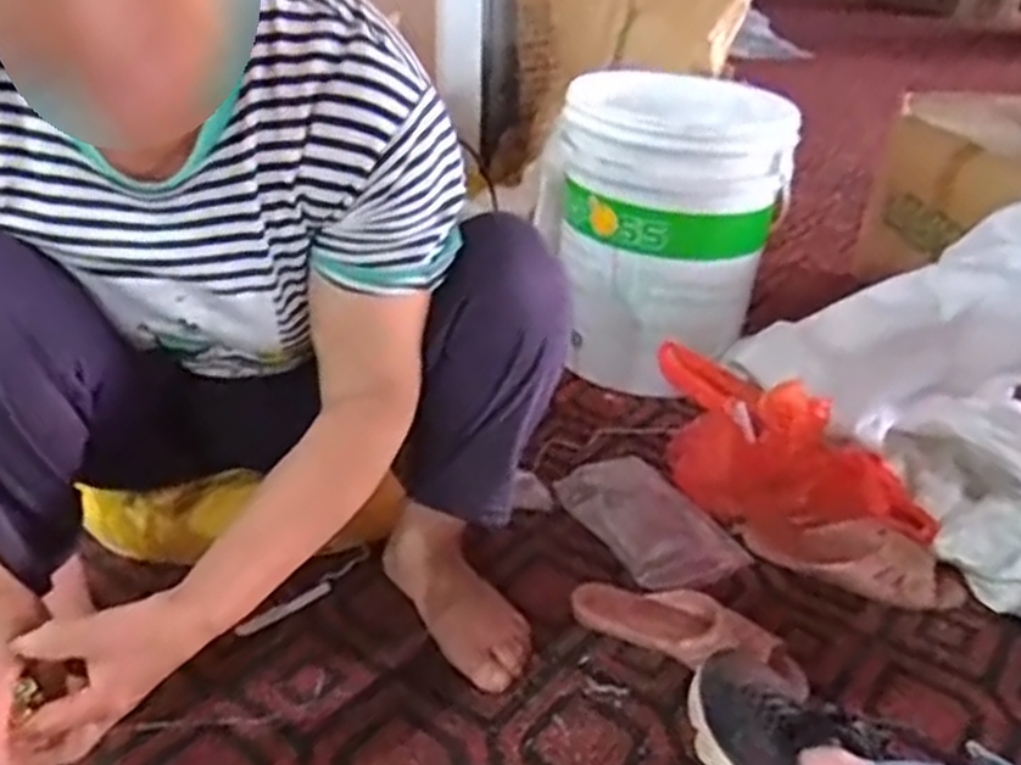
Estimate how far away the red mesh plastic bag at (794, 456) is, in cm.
105.4
